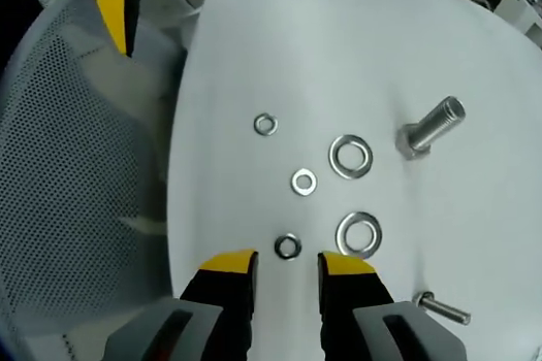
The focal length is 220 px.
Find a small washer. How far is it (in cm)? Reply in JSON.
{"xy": [304, 192], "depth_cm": 15.8}
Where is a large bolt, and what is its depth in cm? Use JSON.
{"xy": [416, 137], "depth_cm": 14.5}
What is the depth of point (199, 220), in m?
0.155
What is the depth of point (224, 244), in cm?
14.9
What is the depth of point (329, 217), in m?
0.152
